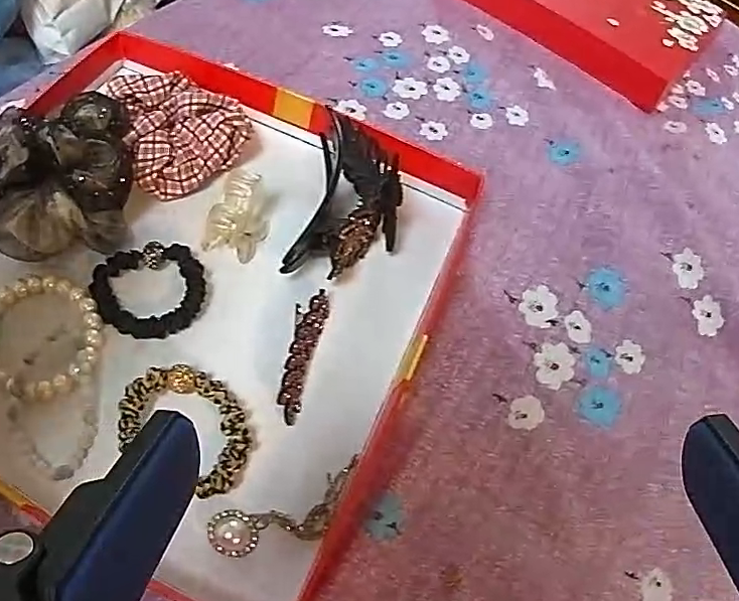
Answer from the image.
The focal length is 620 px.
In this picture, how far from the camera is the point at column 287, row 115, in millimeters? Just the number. 362
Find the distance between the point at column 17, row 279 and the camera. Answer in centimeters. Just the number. 28.7
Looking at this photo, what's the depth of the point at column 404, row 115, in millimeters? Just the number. 407
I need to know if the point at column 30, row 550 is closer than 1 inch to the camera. no
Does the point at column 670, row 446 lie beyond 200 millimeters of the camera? yes
